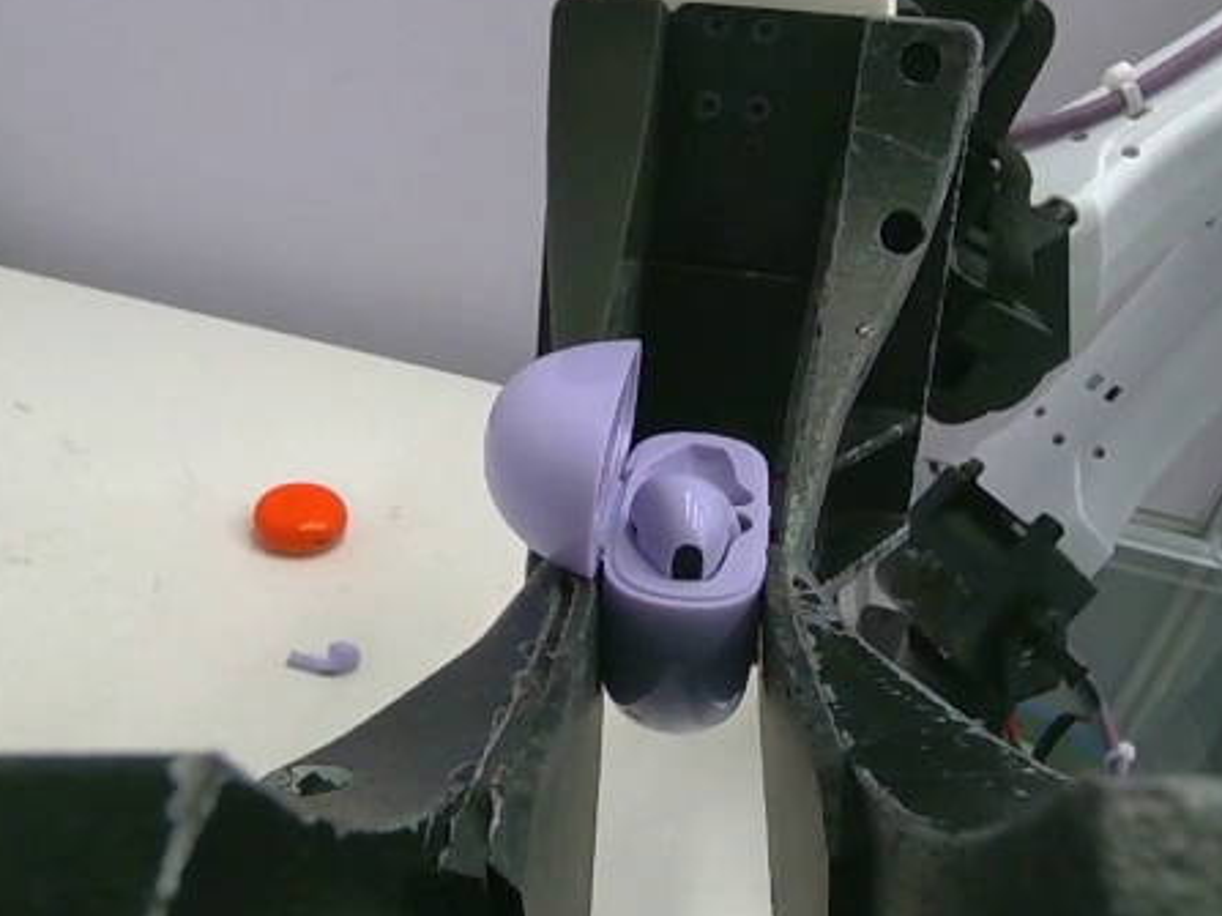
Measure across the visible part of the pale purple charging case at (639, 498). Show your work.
Physical size ≈ 4.8 cm
Edges: (551, 353), (745, 674)
Apparent size = √((745 − 551)² + (674 − 353)²) = 375 px
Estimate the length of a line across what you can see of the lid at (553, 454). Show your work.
Physical size ≈ 2.7 cm
Edges: (531, 546), (581, 345)
Apparent size = √((581 − 531)² + (546 − 345)²) = 207 px
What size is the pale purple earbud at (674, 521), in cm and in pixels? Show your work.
Physical size ≈ 1.4 cm
Edges: (632, 500), (729, 549)
Apparent size = √((729 − 632)² + (549 − 500)²) = 109 px
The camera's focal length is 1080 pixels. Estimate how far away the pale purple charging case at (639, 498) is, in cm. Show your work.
Depth = focal length × physical size ÷ apparent size = 1080 × 4.8 ÷ 375 = 13.8 cm
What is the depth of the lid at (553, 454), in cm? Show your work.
Depth = focal length × physical size ÷ apparent size = 1080 × 2.7 ÷ 207 = 14.1 cm
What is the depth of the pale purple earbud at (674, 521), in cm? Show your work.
Depth = focal length × physical size ÷ apparent size = 1080 × 1.4 ÷ 109 = 13.9 cm
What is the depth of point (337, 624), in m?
0.54
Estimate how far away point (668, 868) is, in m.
0.45
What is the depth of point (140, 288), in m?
0.82
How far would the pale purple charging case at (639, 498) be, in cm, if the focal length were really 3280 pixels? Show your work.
Depth = focal length × physical size ÷ apparent size = 3280 × 4.8 ÷ 375 = 42.0 cm
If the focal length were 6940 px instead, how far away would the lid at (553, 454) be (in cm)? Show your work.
Depth = focal length × physical size ÷ apparent size = 6940 × 2.7 ÷ 207 = 90.5 cm
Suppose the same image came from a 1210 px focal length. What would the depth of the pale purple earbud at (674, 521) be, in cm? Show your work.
Depth = focal length × physical size ÷ apparent size = 1210 × 1.4 ÷ 109 = 15.5 cm
